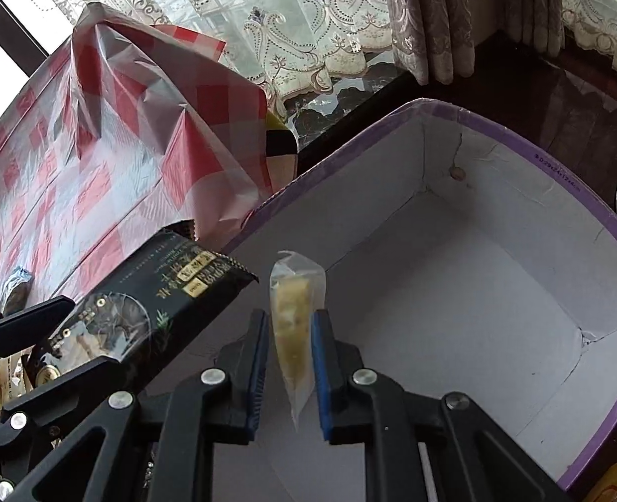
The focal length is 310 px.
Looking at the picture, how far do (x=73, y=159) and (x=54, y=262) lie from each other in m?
0.189

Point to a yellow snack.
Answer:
(293, 324)

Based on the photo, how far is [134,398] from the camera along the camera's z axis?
0.067 m

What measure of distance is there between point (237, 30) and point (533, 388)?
0.931 metres

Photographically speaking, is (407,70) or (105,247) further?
(407,70)

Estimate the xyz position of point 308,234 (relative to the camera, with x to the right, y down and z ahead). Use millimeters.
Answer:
(0, -13, 246)

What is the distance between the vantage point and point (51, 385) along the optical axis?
0.071m

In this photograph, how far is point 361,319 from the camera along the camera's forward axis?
0.258m

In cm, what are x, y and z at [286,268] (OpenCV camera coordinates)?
(-0.9, 0.8, 12.9)

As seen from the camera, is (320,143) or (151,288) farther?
(320,143)

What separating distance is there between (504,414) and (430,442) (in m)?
0.188

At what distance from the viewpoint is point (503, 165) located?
0.620 ft

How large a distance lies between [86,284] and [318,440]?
0.228m

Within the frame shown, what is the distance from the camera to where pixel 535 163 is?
16.0cm

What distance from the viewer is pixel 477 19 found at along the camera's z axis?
0.814m

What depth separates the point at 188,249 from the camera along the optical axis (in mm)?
142

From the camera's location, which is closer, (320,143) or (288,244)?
(288,244)

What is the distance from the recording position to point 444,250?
26.0 cm
